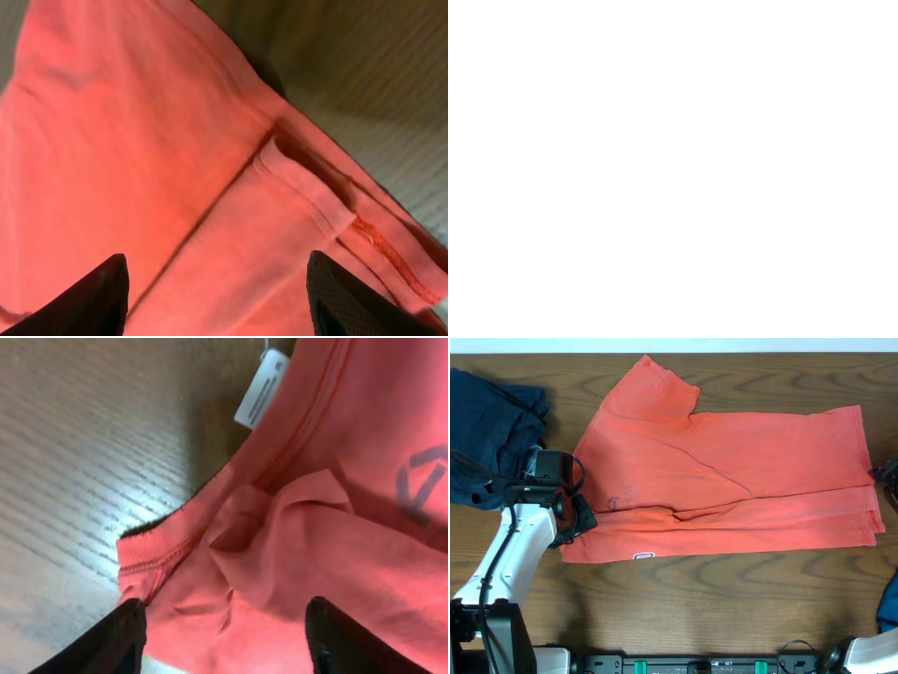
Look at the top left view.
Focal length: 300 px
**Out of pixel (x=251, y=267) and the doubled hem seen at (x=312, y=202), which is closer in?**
The doubled hem seen at (x=312, y=202).

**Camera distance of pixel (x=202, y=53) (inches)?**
6.9 in.

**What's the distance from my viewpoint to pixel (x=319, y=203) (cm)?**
16.5 cm.

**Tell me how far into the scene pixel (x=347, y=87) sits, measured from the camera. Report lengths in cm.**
14.6 cm.

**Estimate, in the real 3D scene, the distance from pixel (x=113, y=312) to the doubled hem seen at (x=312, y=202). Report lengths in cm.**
11.7 cm.

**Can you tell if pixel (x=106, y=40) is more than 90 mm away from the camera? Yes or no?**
Yes.

